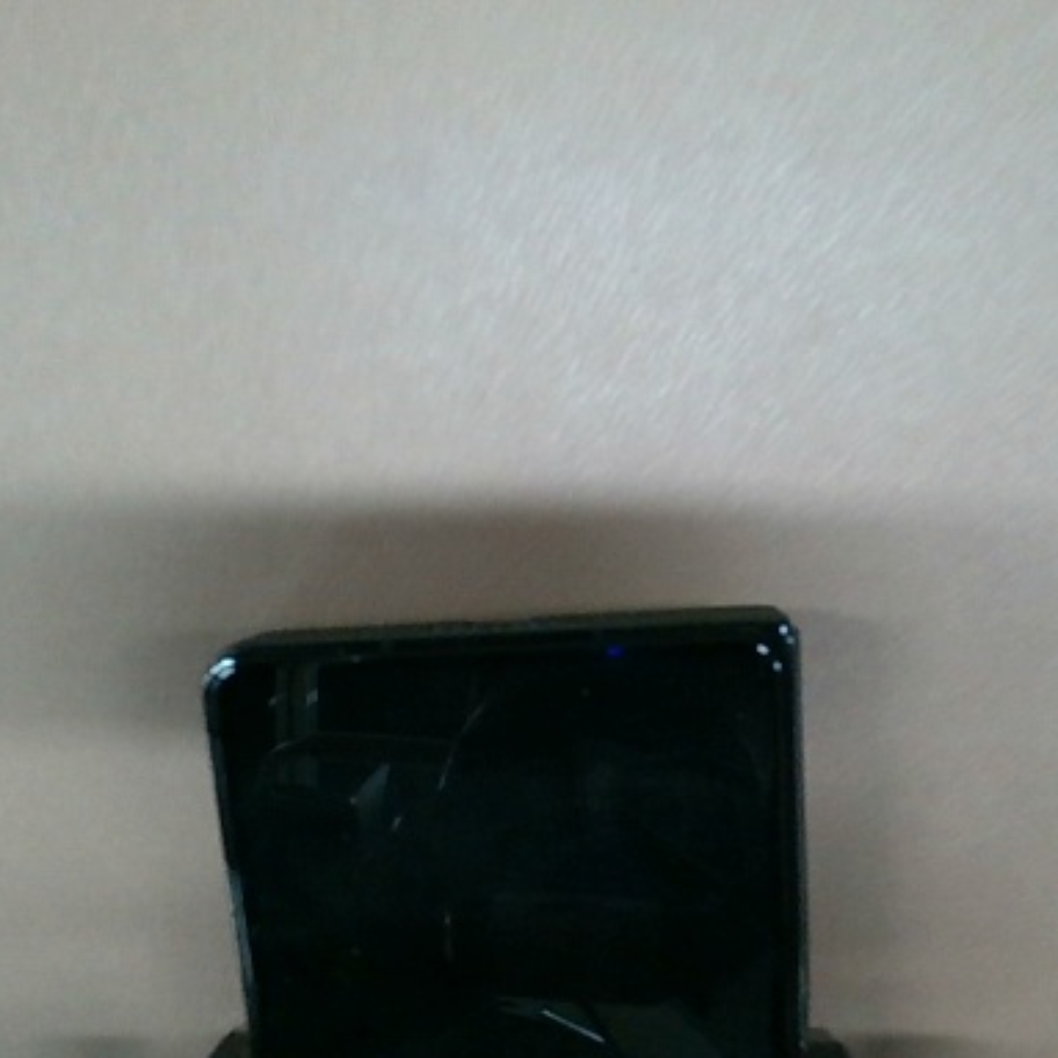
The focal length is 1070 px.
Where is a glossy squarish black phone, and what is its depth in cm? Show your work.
Position in the image: (517, 841)
Opposite edges: (247, 982), (802, 965)
Span in pixels = √((802 - 247)² + (982 - 965)²) = 555 px
Actual span ≈ 6.8 cm
Distance = focal length × actual span / span in pixels = 1070 × 6.8 / 555 = 13.1 cm
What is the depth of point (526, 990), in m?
0.13
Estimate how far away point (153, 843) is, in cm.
13.9
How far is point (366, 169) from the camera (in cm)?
12.2
